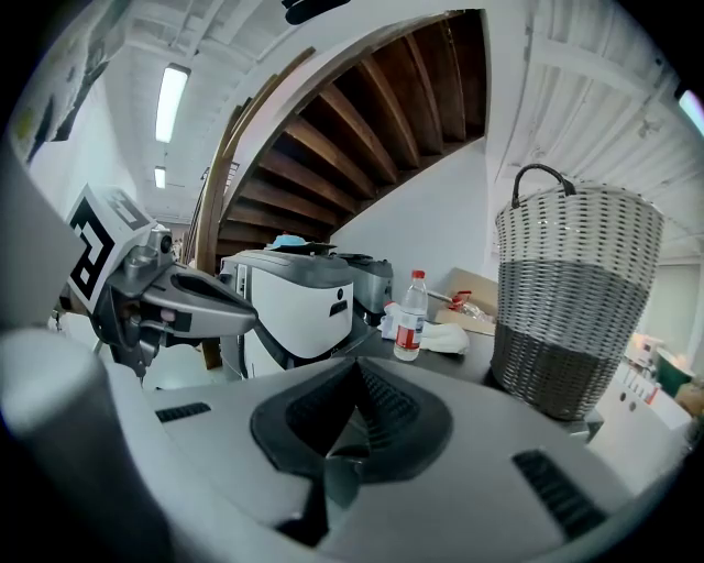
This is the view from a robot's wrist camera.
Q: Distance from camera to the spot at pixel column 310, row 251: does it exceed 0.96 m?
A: no
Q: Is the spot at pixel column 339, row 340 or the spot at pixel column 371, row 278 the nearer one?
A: spot at pixel column 339, row 340
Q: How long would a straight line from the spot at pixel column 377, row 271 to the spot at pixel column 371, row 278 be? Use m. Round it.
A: 0.1
